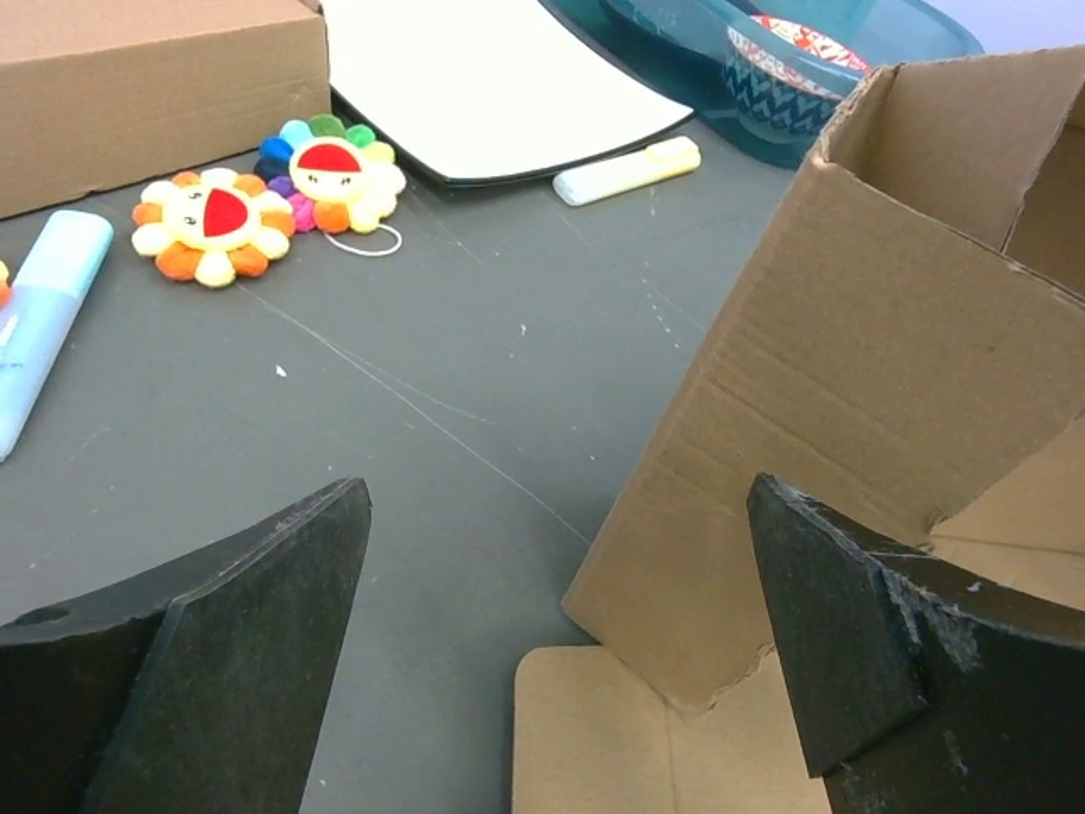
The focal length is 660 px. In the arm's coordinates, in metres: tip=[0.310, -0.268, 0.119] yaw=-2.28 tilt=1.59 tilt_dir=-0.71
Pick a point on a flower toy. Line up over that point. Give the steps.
Flower toy: pixel (212, 229)
Spot straight below the gripper: (486, 658)
Gap right in the picture ≈ -0.139 m
Gap up in the picture ≈ 0.165 m
Picture right, in the arm's axes = (cos(yaw), sin(yaw)) = (cos(-2.28), sin(-2.28)) = (-0.651, -0.759)
Picture up, in the arm's axes = (-sin(yaw), cos(yaw)) = (0.759, -0.651)
Move = gap right · picture right + gap up · picture up = -0.139 · (-0.651, -0.759) + 0.165 · (0.759, -0.651) = (0.216, -0.002) m
Target = tip + move = (0.310, -0.268) + (0.216, -0.002) = (0.526, -0.270) m
Distance to move = √(0.216² + (-0.002)²) = 0.216 m
Lined up to begin with (within 0.02 m)? 0.216 ≥ 0.02, so no
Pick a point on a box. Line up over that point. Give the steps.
Box: pixel (890, 360)
Spot straight below the gripper: (486, 658)
Gap right in the picture ≈ 0.051 m
Gap up in the picture ≈ 0.003 m
Picture right, in the arm's axes = (cos(yaw), sin(yaw)) = (cos(-2.28), sin(-2.28)) = (-0.651, -0.759)
Picture up, in the arm's axes = (-sin(yaw), cos(yaw)) = (0.759, -0.651)
Move = gap right · picture right + gap up · picture up = 0.051 · (-0.651, -0.759) + 0.003 · (0.759, -0.651) = (-0.031, -0.041) m
Target = tip + move = (0.310, -0.268) + (-0.031, -0.041) = (0.279, -0.309) m
Distance to move = √((-0.031)² + (-0.041)²) = 0.051 m
Lined up to begin with (within 0.02 m)? 0.051 ≥ 0.02, so no
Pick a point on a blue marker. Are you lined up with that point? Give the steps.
Blue marker: pixel (58, 272)
Spot straight below the gripper: (486, 658)
Gap right in the picture ≈ -0.185 m
Gap up in the picture ≈ 0.126 m
Picture right, in the arm's axes = (cos(yaw), sin(yaw)) = (cos(-2.28), sin(-2.28)) = (-0.651, -0.759)
Picture up, in the arm's axes = (-sin(yaw), cos(yaw)) = (0.759, -0.651)
Move = gap right · picture right + gap up · picture up = -0.185 · (-0.651, -0.759) + 0.126 · (0.759, -0.651) = (0.216, 0.058) m
Target = tip + move = (0.310, -0.268) + (0.216, 0.058) = (0.526, -0.210) m
Distance to move = √(0.216² + 0.058²) = 0.224 m
Lined up (within 0.02 m)? 0.224 ≥ 0.02, so no
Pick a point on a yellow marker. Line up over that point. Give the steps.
Yellow marker: pixel (675, 156)
Spot straight below the gripper: (486, 658)
Gap right in the picture ≈ 0.096 m
Gap up in the picture ≈ 0.325 m
Picture right, in the arm's axes = (cos(yaw), sin(yaw)) = (cos(-2.28), sin(-2.28)) = (-0.651, -0.759)
Picture up, in the arm's axes = (-sin(yaw), cos(yaw)) = (0.759, -0.651)
Move = gap right · picture right + gap up · picture up = 0.096 · (-0.651, -0.759) + 0.325 · (0.759, -0.651) = (0.184, -0.284) m
Target = tip + move = (0.310, -0.268) + (0.184, -0.284) = (0.494, -0.552) m
Distance to move = √(0.184² + (-0.284)²) = 0.338 m
Lined up to begin with (within 0.02 m)? 0.338 ≥ 0.02, so no
